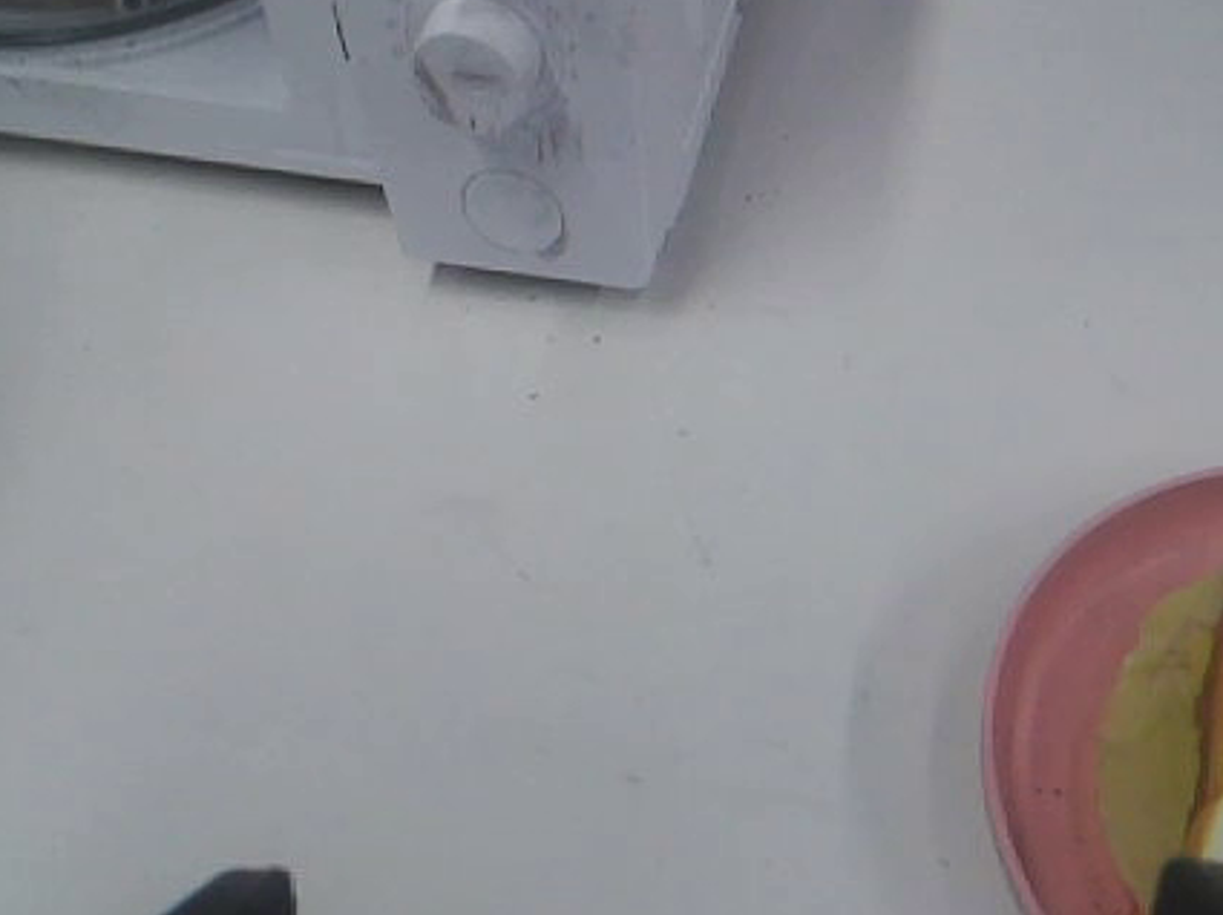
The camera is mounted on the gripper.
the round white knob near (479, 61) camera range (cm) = 42
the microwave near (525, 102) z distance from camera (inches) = 17
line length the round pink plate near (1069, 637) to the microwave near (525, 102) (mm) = 230
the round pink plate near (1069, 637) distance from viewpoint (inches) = 17
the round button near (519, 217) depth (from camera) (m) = 0.49
